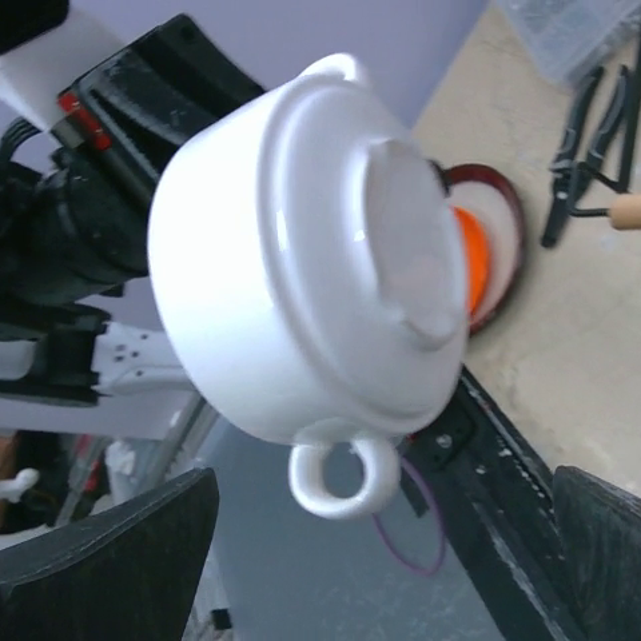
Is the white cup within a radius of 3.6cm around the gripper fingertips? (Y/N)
N

